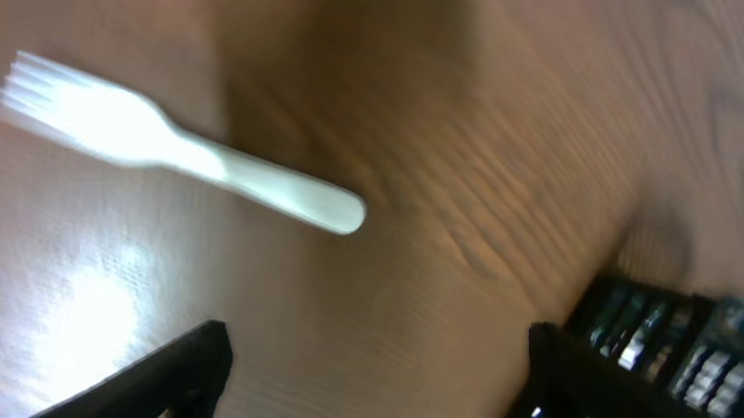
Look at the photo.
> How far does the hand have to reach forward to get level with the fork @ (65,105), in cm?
9.1 cm
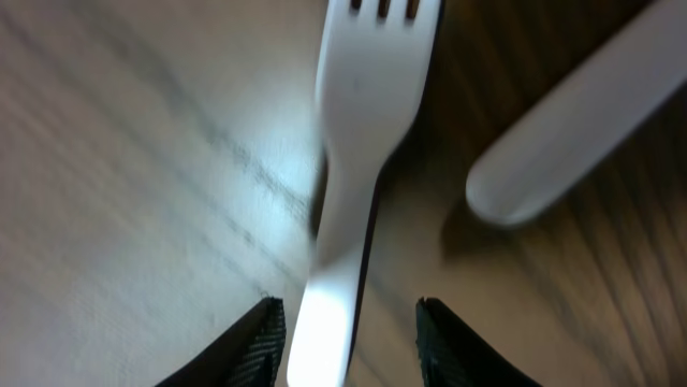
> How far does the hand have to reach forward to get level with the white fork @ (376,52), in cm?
1.6 cm
